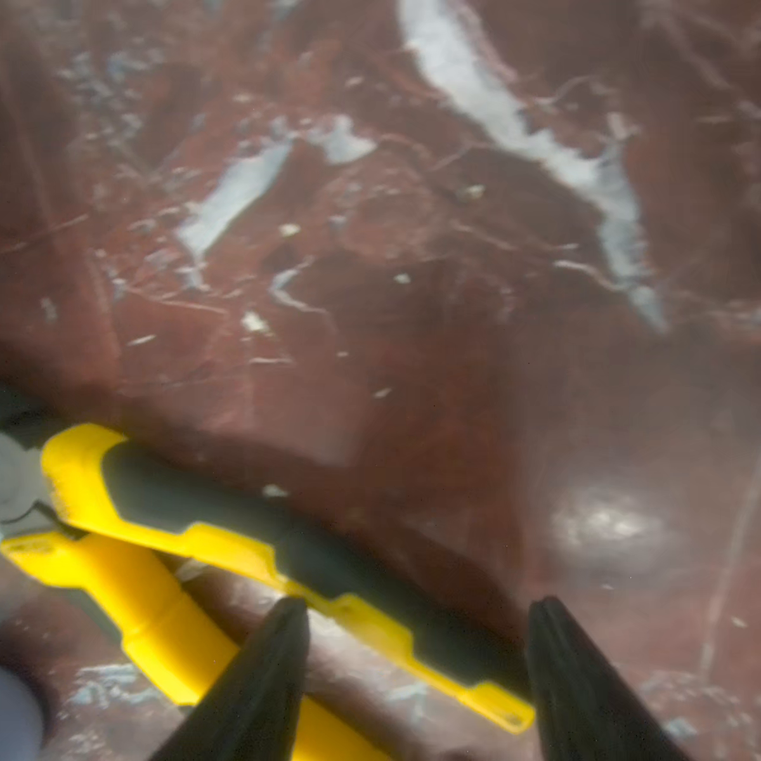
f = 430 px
hand-frame displacement to the pliers located at (85, 503) - left 74mm / up 22mm / forward 10mm
